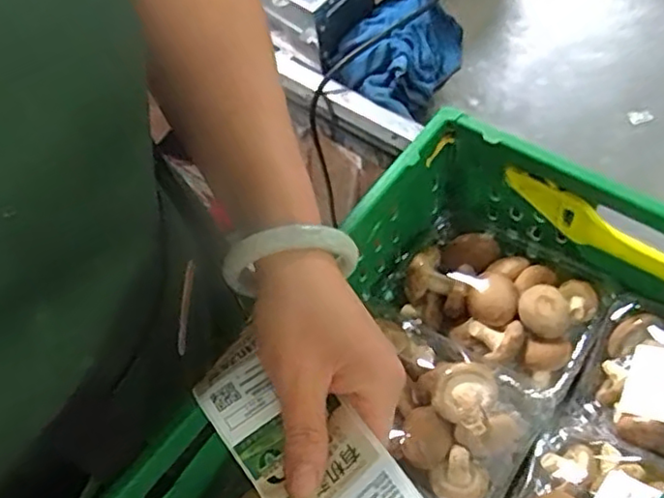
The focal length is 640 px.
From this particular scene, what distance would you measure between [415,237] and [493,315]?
11.0 cm

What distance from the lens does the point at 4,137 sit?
0.750 ft

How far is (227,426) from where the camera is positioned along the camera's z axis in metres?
0.31

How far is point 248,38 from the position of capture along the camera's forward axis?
1.274ft

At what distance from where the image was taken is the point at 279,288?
1.034 ft

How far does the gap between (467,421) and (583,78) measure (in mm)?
458

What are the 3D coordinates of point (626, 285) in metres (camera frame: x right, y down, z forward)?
(0.242, 0.031, 0.508)

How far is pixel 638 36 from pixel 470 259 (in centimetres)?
39.3

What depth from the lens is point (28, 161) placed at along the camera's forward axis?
9.40 inches

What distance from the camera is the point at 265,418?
1.031 ft

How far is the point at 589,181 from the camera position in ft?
1.50

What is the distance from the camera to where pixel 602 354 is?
497mm

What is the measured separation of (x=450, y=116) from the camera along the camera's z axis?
0.50 metres

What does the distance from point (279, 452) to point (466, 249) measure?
1.010 ft

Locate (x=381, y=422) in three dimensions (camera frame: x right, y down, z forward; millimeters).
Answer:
(24, 81, 290)

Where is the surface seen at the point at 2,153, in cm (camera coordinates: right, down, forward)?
(-11.0, -3.1, 22.9)
